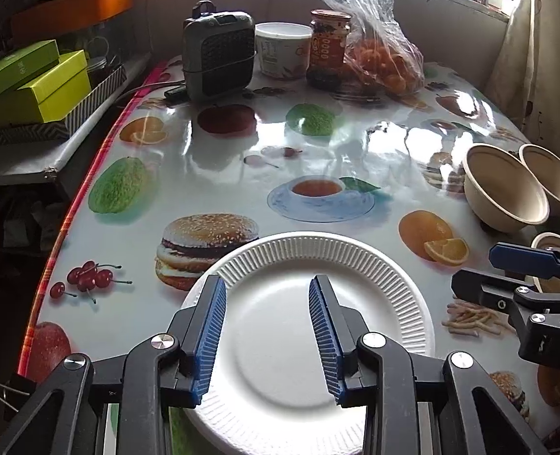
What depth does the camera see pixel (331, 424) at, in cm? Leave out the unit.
16

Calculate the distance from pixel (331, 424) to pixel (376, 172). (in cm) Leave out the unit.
27

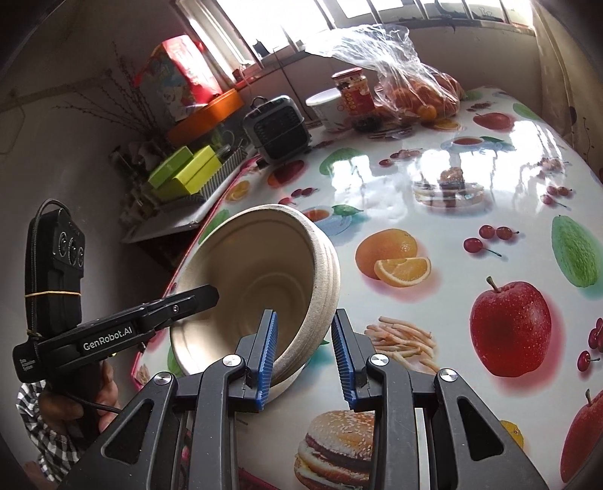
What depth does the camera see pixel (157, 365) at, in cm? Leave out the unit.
28

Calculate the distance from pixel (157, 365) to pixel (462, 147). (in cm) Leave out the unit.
58

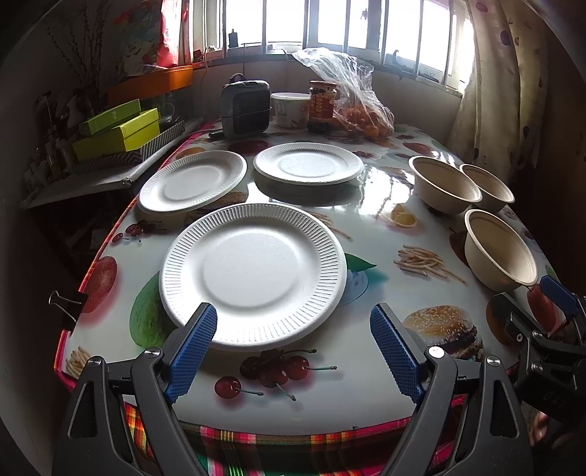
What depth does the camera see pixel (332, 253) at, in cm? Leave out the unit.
21

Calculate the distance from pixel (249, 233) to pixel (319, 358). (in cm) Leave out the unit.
15

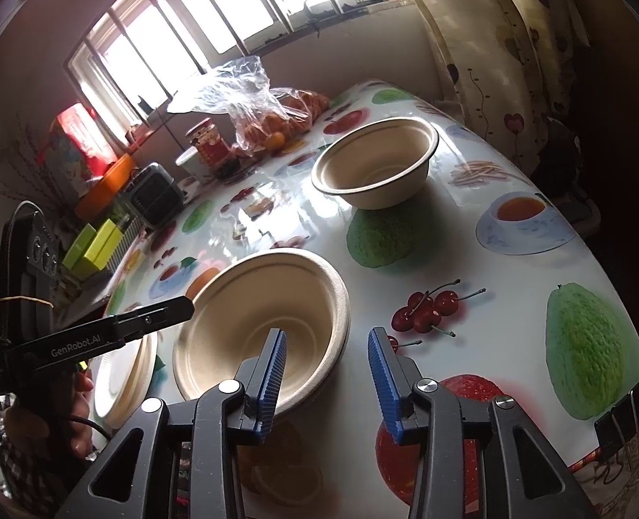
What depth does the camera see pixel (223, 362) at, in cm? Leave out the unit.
19

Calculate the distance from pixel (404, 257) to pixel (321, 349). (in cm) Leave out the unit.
10

